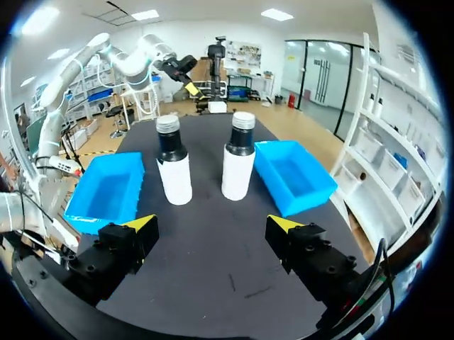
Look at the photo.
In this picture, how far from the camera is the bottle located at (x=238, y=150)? 0.278 meters.
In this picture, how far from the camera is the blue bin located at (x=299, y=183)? 0.401 meters.
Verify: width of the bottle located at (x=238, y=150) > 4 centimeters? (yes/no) Yes.
